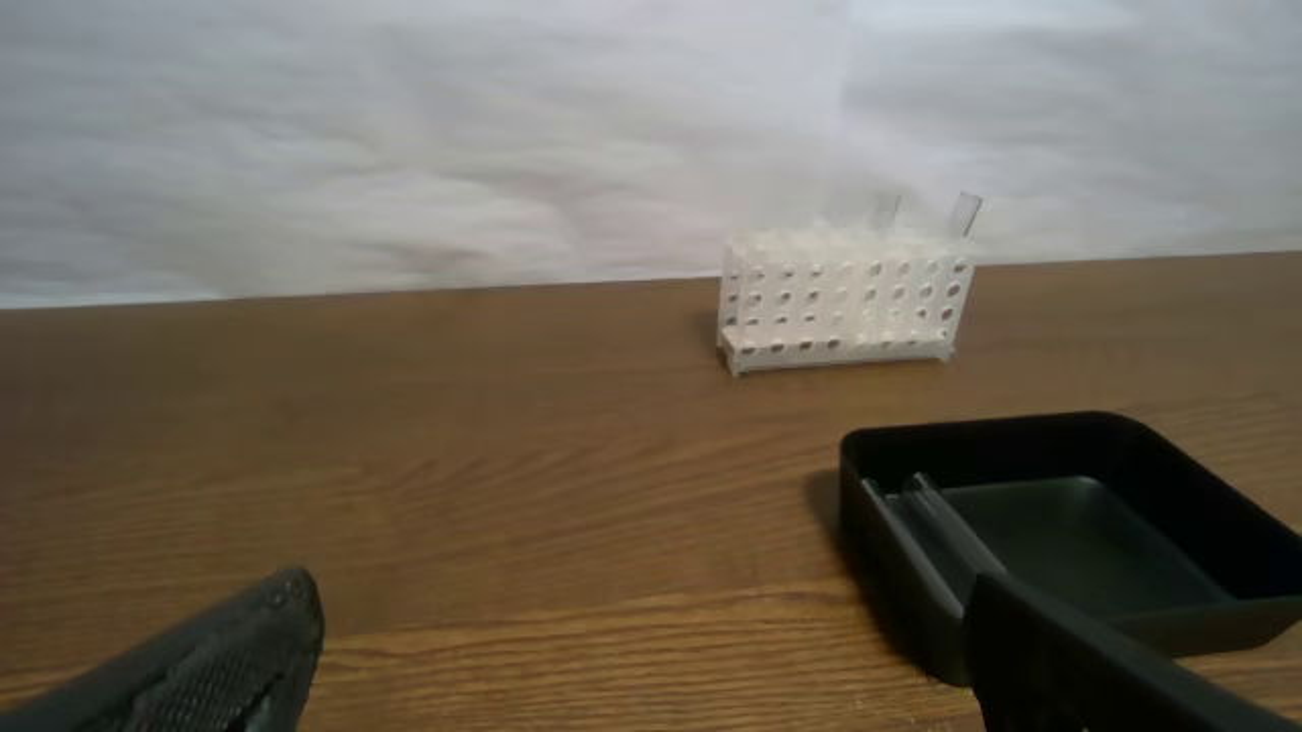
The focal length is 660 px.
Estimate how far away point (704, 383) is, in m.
0.48
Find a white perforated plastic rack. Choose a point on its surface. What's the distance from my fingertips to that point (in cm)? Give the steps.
Where the fingertips would meet: at (639, 611), depth ≈ 9.7 cm
White perforated plastic rack: at (839, 295), depth ≈ 47.0 cm
Ahead = object depth - fingertip depth = 47.0 - 9.7 = 37.3 cm
Right of the fingertips ≈ 14.3 cm
Down from the fingertips ≈ -8.7 cm
Straight-line distance = sqrt(ahead^2 + right^2 + down^2) = sqrt(37.3^2 + 14.3^2 + (-8.7)^2) = 40.9 cm
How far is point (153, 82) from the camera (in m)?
0.48
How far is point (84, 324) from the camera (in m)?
0.53
